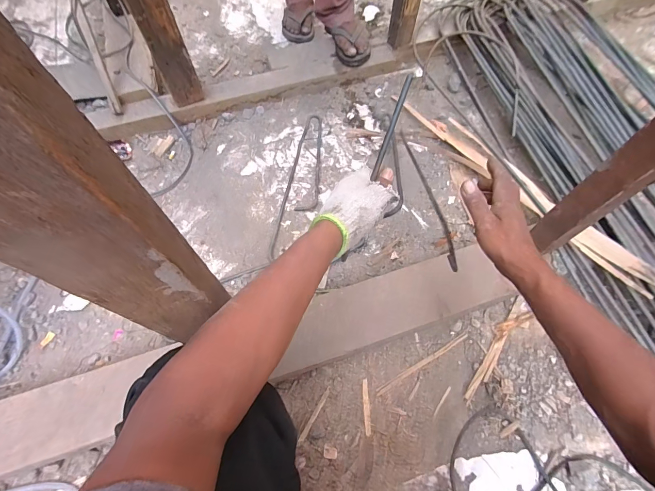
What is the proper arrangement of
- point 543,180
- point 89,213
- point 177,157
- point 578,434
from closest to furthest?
point 89,213, point 578,434, point 543,180, point 177,157

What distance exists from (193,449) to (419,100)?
955 mm

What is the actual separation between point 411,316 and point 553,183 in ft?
1.529

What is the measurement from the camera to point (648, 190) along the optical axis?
2.247 feet

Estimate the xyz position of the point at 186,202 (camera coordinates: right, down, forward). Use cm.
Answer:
(-34.2, -10.3, 79.1)

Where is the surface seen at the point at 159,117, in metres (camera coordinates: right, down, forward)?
(-0.434, -0.330, 0.842)

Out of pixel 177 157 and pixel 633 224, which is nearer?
pixel 633 224

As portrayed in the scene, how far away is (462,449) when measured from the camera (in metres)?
0.560

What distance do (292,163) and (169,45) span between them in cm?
36.1

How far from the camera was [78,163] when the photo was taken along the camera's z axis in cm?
14.4

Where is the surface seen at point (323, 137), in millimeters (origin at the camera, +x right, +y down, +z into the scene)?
(-10, -287, 869)

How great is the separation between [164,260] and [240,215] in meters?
0.559

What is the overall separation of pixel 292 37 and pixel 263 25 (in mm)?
116

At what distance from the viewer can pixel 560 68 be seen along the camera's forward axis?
79.5 centimetres

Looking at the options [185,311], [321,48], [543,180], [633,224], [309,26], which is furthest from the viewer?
[309,26]

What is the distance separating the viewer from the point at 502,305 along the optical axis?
67.7 centimetres

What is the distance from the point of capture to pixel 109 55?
2.965 feet

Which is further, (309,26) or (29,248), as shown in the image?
(309,26)

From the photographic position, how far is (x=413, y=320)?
1.979 ft

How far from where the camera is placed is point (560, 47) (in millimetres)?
820

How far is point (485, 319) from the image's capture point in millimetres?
666

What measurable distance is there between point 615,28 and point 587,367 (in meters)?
1.281
